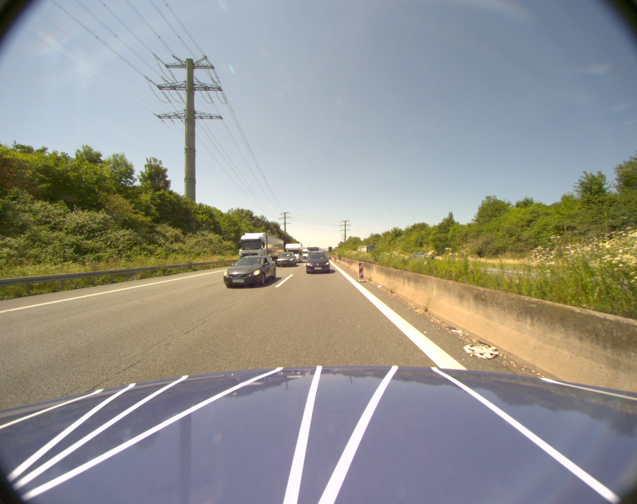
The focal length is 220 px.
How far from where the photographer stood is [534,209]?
28824 mm

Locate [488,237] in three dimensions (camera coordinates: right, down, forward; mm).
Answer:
(27770, -2801, 36866)

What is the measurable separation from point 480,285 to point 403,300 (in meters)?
2.55

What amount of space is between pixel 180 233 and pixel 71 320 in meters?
28.9

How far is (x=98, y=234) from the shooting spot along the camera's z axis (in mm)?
18000

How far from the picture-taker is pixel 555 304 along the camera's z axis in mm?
3106

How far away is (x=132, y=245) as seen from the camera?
20283 millimetres

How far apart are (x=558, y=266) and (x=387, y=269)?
6.39m

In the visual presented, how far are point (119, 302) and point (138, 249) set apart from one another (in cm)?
1352

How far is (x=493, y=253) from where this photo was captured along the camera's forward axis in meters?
32.5

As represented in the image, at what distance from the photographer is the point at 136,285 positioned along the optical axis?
1295 centimetres

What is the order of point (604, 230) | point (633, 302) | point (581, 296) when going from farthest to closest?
point (604, 230) → point (581, 296) → point (633, 302)

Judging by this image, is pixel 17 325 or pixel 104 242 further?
pixel 104 242

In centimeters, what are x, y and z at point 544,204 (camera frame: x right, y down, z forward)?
(3319, -737, 3304)

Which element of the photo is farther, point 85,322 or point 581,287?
point 85,322

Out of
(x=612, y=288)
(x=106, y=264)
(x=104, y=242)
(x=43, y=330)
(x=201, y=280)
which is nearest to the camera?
(x=612, y=288)

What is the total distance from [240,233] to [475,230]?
45337mm

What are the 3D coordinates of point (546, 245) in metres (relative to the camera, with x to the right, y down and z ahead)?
(25.07, -0.98, 24.72)

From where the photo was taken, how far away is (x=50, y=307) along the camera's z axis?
7655 mm

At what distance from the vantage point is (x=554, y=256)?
11.0 ft

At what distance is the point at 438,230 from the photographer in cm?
5174

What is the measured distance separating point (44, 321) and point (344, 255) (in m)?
24.3

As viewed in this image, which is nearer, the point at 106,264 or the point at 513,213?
the point at 106,264
